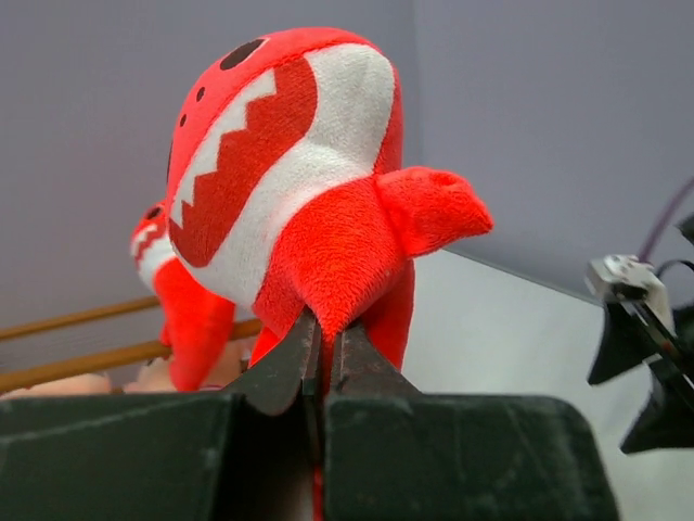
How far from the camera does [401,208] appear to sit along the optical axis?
0.14 meters

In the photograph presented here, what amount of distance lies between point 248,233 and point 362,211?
40 millimetres

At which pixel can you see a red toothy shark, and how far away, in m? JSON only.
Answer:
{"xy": [283, 163], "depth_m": 0.143}

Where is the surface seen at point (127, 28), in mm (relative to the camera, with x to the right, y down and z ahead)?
(-265, -283, 499)

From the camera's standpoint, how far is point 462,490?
0.096ft

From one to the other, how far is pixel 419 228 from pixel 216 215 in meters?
0.07

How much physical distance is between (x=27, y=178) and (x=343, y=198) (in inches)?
20.11

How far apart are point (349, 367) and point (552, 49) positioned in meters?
0.77

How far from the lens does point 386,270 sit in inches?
5.16

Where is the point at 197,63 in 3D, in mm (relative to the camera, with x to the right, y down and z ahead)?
(-205, -273, 566)

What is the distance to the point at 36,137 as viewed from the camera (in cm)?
47.5

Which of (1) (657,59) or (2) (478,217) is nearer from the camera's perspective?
(2) (478,217)

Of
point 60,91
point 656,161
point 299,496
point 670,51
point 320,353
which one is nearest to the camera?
point 299,496

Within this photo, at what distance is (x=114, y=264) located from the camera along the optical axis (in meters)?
0.58

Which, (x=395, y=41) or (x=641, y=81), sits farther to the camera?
(x=395, y=41)

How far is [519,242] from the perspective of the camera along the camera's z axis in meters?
0.90

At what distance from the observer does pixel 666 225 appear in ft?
2.23

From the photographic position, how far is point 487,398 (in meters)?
0.03
